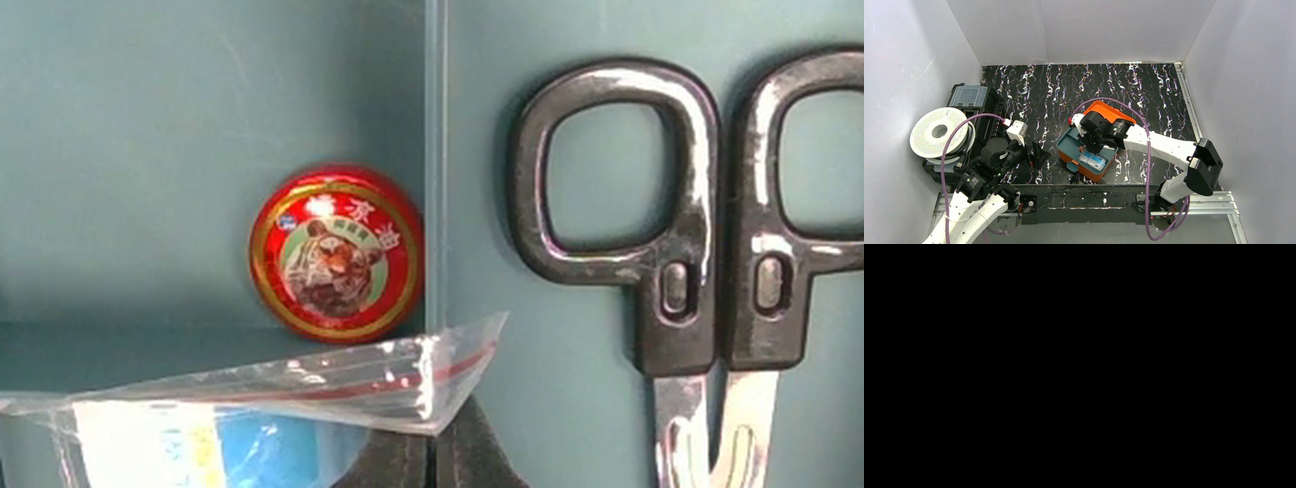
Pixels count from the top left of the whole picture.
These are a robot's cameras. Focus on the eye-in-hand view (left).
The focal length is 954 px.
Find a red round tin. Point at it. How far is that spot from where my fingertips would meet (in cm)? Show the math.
Where the fingertips would meet: pixel (432, 409), depth ≈ 14.9 cm
Red round tin: pixel (337, 251), depth ≈ 13.4 cm
Forward = object depth - fingertip depth = 13.4 - 14.9 = -1.5 cm
Right of the fingertips ≈ -1.3 cm
Down from the fingertips ≈ -2.4 cm
Total distance = √(forward² + right² + down²) = √((-1.5)² + (-1.3)² + (-2.4)²) = 3.1 cm
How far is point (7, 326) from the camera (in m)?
0.144
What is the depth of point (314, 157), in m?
0.137
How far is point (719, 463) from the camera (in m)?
0.151
